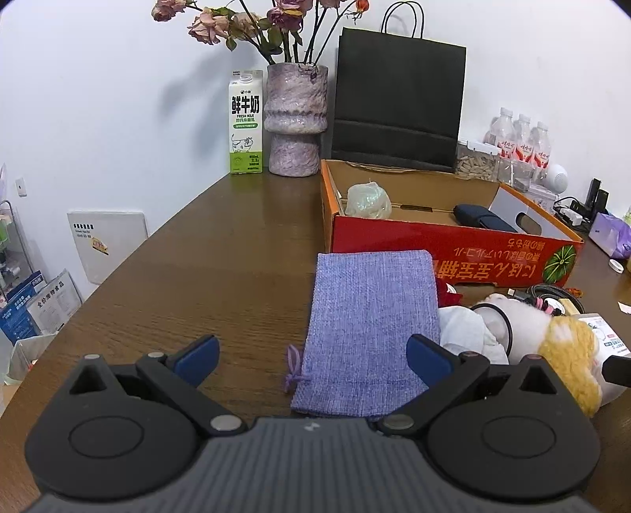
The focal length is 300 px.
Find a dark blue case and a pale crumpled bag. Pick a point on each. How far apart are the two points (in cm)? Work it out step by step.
Dark blue case: pixel (481, 219), depth ≈ 38.2 cm
Pale crumpled bag: pixel (369, 201), depth ≈ 36.9 cm
Difference in the image plane ≈ 17.8 cm
Depth difference = 38.2 − 36.9 = 1.3 cm
Straight-line distance = √(difference in the image plane² + depth difference²) = √(17.8² + 1.3²) = 17.8 cm
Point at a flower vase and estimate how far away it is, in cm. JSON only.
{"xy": [296, 122], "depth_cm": 52.9}
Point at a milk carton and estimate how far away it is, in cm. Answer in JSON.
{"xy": [245, 122], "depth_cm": 56.5}
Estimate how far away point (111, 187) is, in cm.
78.0
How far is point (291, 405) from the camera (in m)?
0.166
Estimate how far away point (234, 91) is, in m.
0.524
